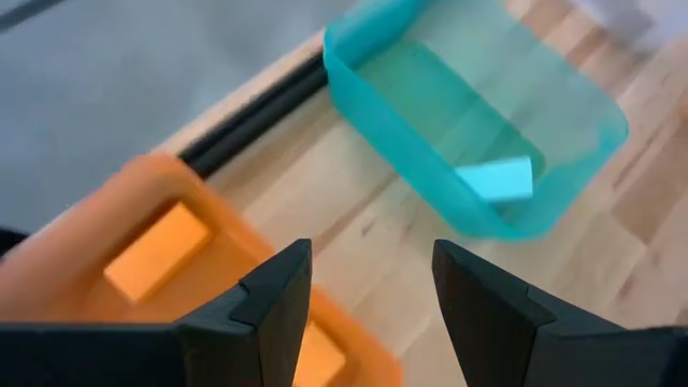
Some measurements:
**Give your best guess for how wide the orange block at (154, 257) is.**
0.031 metres.

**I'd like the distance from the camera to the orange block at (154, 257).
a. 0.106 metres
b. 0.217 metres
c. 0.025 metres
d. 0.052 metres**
b

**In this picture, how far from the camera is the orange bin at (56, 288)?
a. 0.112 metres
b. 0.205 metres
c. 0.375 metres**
b

